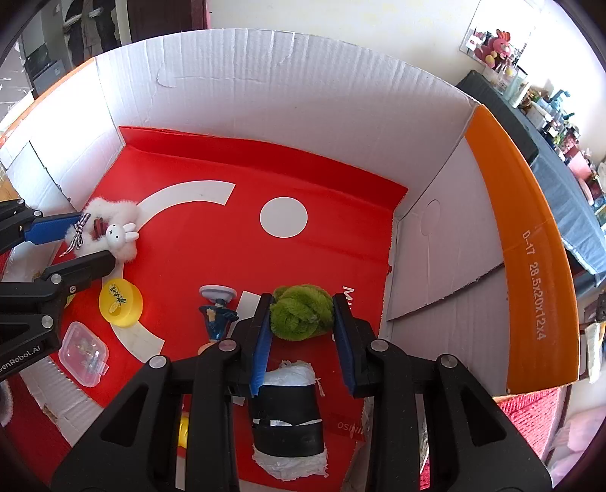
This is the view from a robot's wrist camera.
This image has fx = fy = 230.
For my depth test, please say which of the blue figurine and the black-and-white roll is the farther object. Probably the blue figurine.
Distance of the yellow round case from the lens? Somewhere near 4.0 inches.
Quick check: width of the green fuzzy scrunchie? It measures about 1.1 inches.
